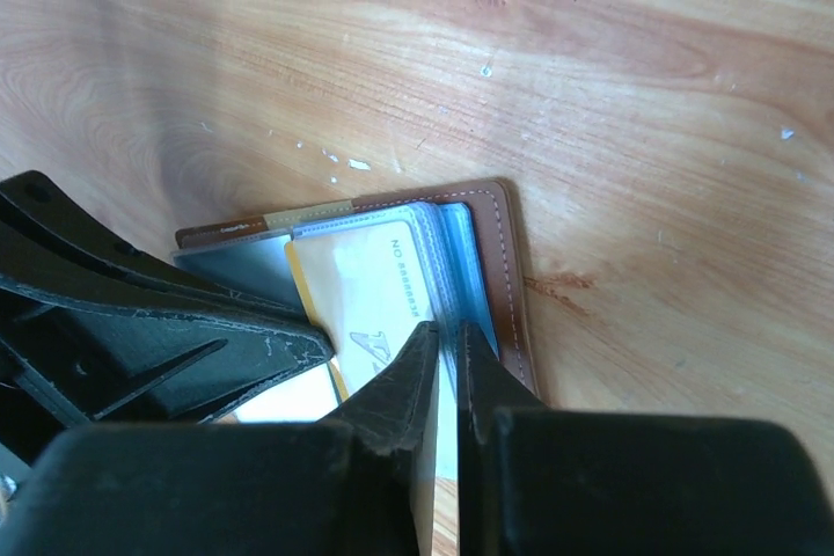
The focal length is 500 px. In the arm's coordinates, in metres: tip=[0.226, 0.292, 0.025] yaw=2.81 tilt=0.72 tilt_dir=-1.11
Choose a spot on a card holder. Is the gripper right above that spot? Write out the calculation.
Card holder: at (482, 194)
Going straight down, the gripper lands at: (454, 314)
Gap right in the picture ≈ 0.011 m
Gap up in the picture ≈ 0.041 m
Picture right, in the arm's axes = (cos(yaw), sin(yaw)) = (cos(2.81), sin(2.81)) = (-0.946, 0.326)
Picture up, in the arm's axes = (-sin(yaw), cos(yaw)) = (-0.326, -0.946)
Move = gap right × picture right + gap up × picture up = 0.011 × (-0.946, 0.326) + 0.041 × (-0.326, -0.946) = (-0.024, -0.035) m
Goal = tip + move = (0.226, 0.292) + (-0.024, -0.035) = (0.202, 0.257) m
Distance to move = √((-0.024)² + (-0.035)²) = 0.042 m
Lined up (within 0.02 m)? 0.042 ≥ 0.02, so no
